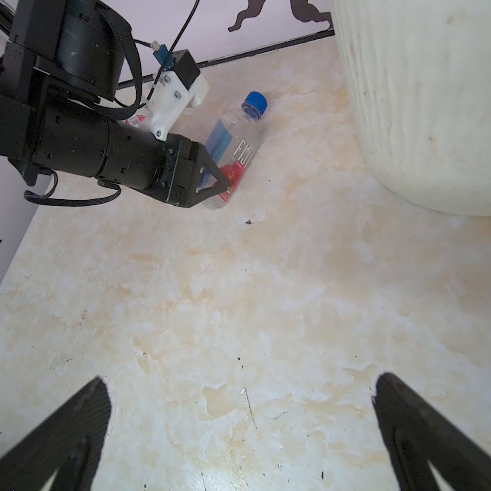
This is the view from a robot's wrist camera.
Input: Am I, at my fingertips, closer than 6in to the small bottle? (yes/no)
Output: no
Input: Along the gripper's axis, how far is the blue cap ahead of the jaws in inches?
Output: 14.1in
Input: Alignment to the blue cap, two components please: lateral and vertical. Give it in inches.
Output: right 0.5in, then up 2.8in
